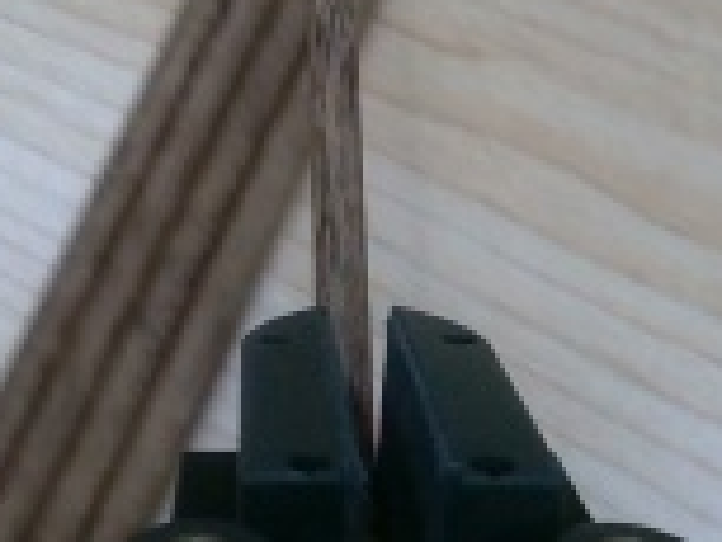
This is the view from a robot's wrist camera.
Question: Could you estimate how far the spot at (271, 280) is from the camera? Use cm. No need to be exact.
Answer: Its depth is about 15 cm.

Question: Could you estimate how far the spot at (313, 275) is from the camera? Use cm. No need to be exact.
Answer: Its depth is about 15 cm.

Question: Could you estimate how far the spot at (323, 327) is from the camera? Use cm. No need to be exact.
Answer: Its depth is about 11 cm.

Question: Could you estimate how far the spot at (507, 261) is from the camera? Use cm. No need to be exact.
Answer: Its depth is about 16 cm.

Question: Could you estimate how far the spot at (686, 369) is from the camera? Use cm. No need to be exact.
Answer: Its depth is about 16 cm.

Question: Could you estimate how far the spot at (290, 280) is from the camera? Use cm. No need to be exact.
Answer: Its depth is about 15 cm.

